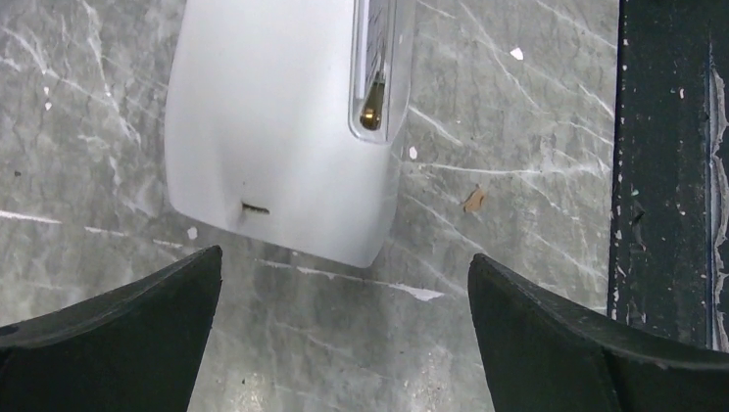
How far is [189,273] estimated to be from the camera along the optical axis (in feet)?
0.397

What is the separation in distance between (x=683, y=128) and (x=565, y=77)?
88 millimetres

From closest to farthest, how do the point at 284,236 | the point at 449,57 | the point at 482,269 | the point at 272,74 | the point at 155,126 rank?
the point at 482,269 → the point at 272,74 → the point at 284,236 → the point at 155,126 → the point at 449,57

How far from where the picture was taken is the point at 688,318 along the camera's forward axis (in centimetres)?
25.8

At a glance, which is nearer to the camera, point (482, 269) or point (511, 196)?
point (482, 269)

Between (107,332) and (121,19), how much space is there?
0.265m

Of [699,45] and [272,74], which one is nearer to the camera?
[272,74]

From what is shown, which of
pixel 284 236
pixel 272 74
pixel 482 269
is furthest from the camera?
pixel 284 236

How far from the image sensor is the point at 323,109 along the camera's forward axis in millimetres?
159

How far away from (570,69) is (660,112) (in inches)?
2.68

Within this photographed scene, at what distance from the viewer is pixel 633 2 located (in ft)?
1.020

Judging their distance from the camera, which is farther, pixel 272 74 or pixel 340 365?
pixel 340 365

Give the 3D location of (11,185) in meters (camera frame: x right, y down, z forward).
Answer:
(-0.207, -0.012, 0.243)

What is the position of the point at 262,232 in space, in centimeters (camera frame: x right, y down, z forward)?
(-4.7, 1.2, 19.2)

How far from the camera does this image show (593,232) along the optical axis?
26.8cm

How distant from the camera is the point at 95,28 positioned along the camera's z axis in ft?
0.888

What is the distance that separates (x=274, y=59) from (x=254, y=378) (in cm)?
17.0

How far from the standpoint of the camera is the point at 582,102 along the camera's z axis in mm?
289

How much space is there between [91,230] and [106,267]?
24 mm

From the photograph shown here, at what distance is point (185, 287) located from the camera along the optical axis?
0.118 metres

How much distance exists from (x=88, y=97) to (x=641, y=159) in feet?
1.176

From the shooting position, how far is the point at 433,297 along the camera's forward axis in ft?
0.820

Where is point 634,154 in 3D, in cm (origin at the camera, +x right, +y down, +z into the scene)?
(18.0, -3.5, 28.2)
